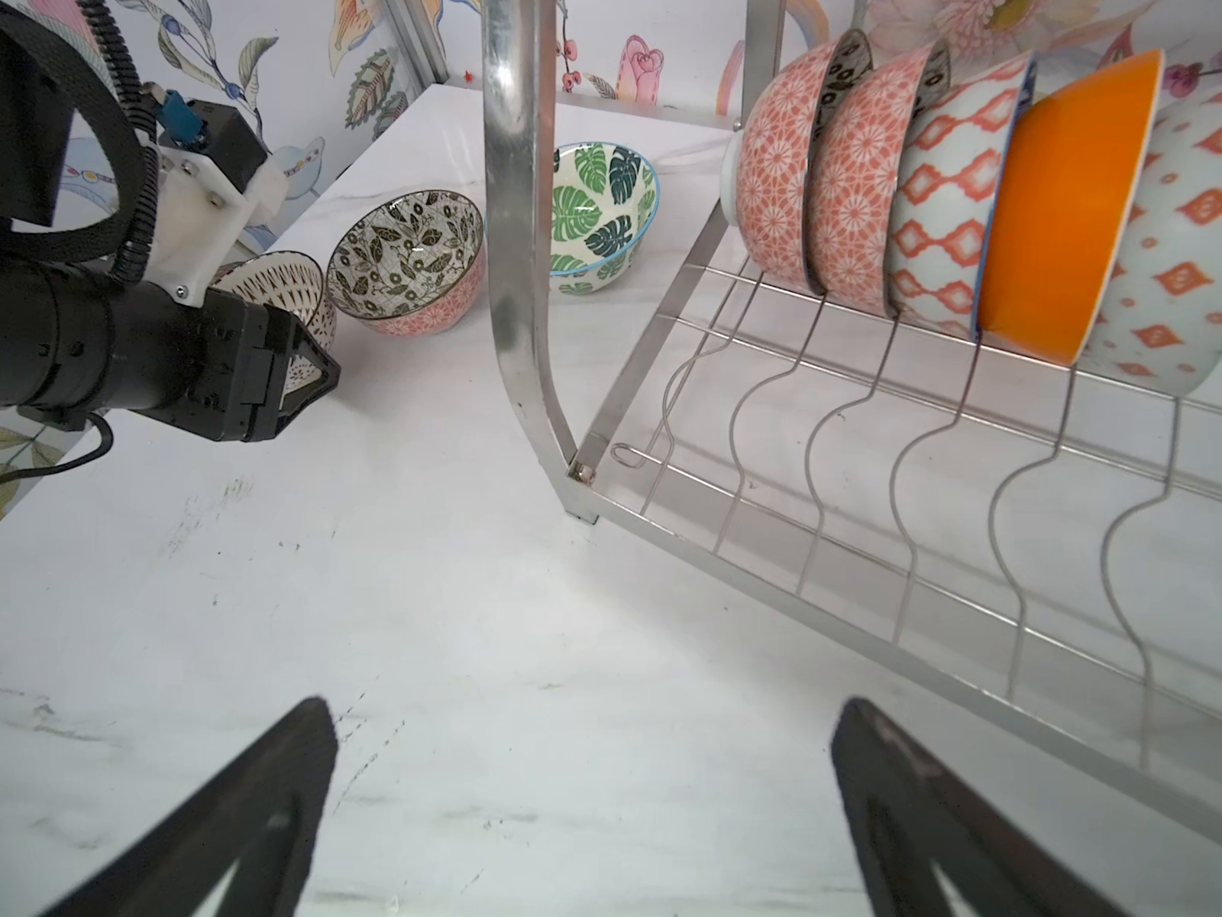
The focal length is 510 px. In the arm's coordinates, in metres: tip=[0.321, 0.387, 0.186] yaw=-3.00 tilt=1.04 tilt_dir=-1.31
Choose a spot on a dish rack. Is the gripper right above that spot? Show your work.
Dish rack: at (512, 240)
Spot straight below the gripper: (657, 766)
Error right in the image: about -0.023 m
Error up in the image: about 0.131 m
Image right, in the arm's axes = (cos(yaw), sin(yaw)) = (cos(-3.00), sin(-3.00)) = (-0.990, -0.141)
Image up, in the arm's axes = (-sin(yaw), cos(yaw)) = (0.141, -0.990)
Move = error right * image right + error up * image up = -0.023 * (-0.990, -0.141) + 0.131 * (0.141, -0.990) = (0.041, -0.126) m
New position = tip + move = (0.321, 0.387) + (0.041, -0.126) = (0.362, 0.261) m
Length of the move = sqrt(0.041^2 + (-0.126)^2) = 0.133 m
Lined up (within 0.02 m)? 0.133 >= 0.02, so no
